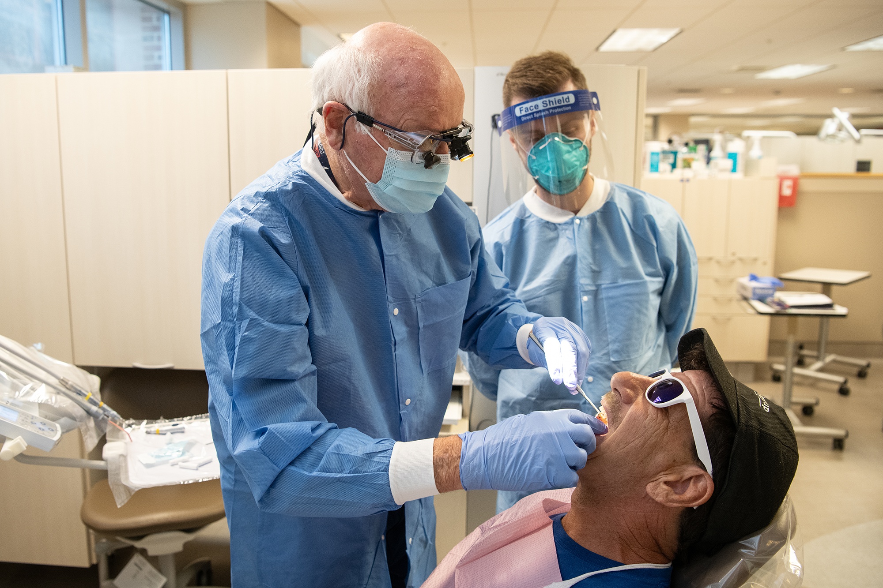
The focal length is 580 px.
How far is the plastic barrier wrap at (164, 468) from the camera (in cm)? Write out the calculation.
Edge pixels: (107, 471), (213, 440)
Actual size ≈ 34.9 cm
Size in the image = √((213 - 107)² + (471 - 440)²) = 110 px
Depth = focal length × actual size / size in the image = 580 × 34.9 / 110 = 184.0 cm
